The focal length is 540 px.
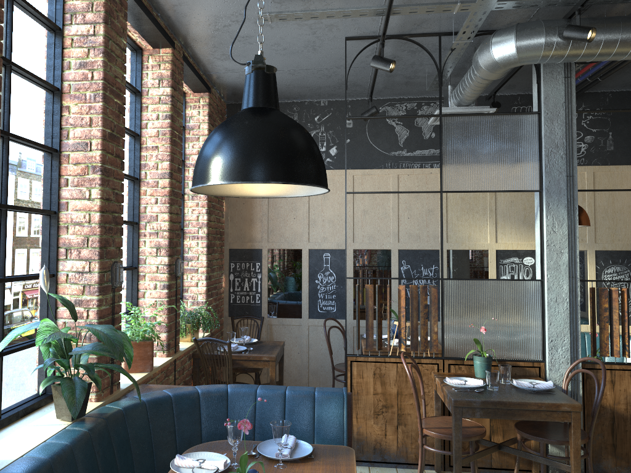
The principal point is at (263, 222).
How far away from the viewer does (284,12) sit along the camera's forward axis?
355 cm

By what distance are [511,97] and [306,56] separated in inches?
99.7

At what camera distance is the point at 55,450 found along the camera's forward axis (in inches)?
87.2

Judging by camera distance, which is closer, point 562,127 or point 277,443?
point 277,443

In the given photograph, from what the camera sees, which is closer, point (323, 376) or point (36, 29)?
point (36, 29)

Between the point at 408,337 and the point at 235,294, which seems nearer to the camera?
the point at 408,337

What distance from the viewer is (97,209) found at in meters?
2.96

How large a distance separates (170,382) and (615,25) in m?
3.91

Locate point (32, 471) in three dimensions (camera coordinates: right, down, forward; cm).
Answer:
(-86, 93, 202)

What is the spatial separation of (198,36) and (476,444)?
3607 mm

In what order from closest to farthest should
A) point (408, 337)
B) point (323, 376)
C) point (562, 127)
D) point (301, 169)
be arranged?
point (301, 169)
point (562, 127)
point (408, 337)
point (323, 376)

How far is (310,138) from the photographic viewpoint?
1958 mm

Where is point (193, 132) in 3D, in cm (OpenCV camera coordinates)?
(-70, -90, 543)

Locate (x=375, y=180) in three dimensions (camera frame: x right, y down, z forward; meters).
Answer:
(1.22, -0.46, 5.95)

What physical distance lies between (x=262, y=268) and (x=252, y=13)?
9.77ft

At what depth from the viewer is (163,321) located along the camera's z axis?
163 inches

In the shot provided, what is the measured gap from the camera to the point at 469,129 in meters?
4.16

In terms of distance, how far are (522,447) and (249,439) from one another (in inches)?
86.4

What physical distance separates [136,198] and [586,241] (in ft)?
15.0

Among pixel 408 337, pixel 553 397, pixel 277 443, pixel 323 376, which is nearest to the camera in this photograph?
pixel 277 443

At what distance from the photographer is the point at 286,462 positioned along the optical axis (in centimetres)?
251

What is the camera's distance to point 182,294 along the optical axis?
5351 mm

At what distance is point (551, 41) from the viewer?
3.49 m
